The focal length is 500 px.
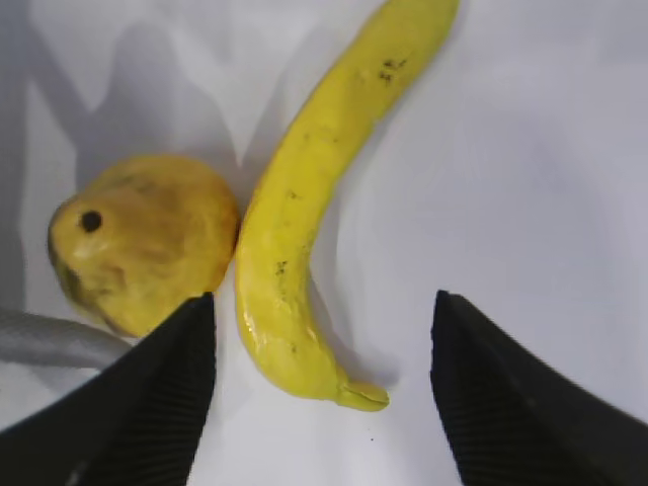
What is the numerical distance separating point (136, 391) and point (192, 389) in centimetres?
2.4

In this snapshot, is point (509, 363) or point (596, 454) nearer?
point (596, 454)

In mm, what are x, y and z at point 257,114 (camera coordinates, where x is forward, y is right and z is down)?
(253, -35, -56)

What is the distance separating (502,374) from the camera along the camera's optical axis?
0.083m

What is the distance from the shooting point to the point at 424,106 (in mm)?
254

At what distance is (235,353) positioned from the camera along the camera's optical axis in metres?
0.270

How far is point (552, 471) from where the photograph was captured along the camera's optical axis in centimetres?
6.3

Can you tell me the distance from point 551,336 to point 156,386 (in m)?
0.220

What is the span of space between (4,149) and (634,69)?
31.8 cm

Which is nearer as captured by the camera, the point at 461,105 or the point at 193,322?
the point at 193,322

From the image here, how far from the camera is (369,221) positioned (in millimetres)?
260

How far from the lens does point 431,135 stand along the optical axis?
10.02 inches

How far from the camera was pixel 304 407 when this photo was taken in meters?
0.270

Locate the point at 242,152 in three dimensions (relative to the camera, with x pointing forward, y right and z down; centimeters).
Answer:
(25.5, -4.3, -3.7)

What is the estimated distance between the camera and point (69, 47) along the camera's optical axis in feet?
0.840

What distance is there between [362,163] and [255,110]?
61 millimetres

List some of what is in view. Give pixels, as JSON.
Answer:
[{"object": "banana", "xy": [304, 192]}]
